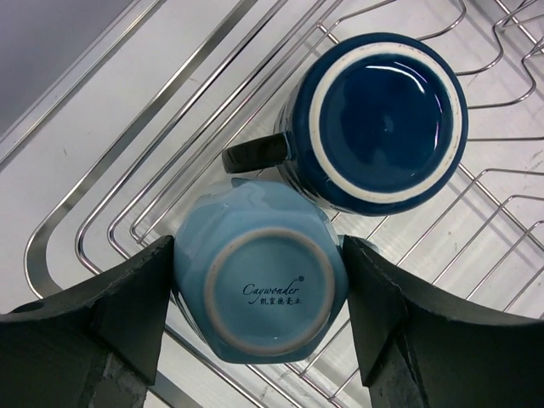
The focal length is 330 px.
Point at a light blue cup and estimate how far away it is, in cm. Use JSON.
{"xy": [261, 278], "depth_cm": 11.6}
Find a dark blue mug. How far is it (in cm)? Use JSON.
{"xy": [369, 142], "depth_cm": 14.7}
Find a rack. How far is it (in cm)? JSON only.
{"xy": [471, 241], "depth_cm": 27.3}
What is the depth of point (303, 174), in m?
0.15
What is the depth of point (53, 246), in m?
0.24
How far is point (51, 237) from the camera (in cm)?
24.1
